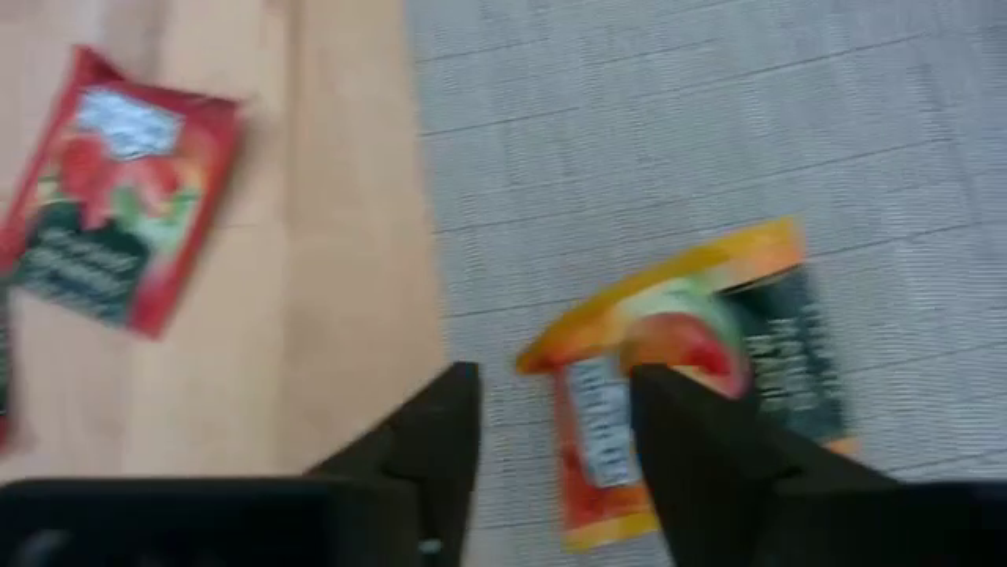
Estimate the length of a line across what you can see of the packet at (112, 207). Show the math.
True span ≈ 7.3 cm
Opposite edges: (73, 308), (158, 89)
Span in the image = sqrt((158 - 73)^2 + (308 - 89)^2) = 235 px
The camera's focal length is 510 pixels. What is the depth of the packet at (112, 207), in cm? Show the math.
Depth = focal length * true span / span in the image = 510 * 7.3 / 235 = 15.8 cm
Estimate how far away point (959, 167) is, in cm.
13.3
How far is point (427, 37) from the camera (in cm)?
15.9
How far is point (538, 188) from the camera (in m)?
0.146
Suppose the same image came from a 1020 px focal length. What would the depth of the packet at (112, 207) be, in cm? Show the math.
Depth = focal length * true span / span in the image = 1020 * 7.3 / 235 = 31.7 cm
